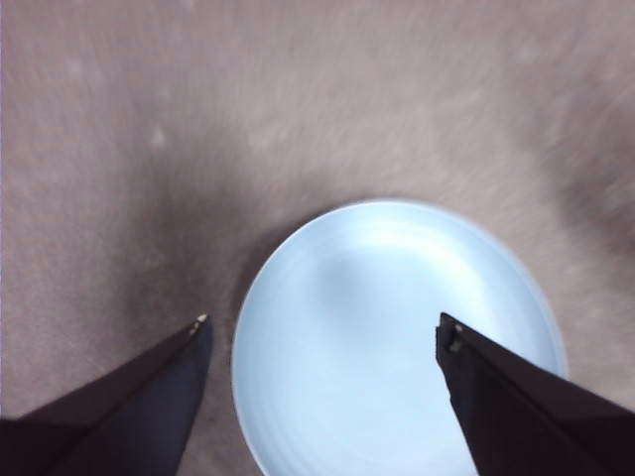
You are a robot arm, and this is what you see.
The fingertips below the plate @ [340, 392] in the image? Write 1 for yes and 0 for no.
0
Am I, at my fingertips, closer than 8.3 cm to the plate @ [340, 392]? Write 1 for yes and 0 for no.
0
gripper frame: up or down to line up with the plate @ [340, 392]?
down
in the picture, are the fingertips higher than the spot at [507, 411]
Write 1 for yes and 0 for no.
1
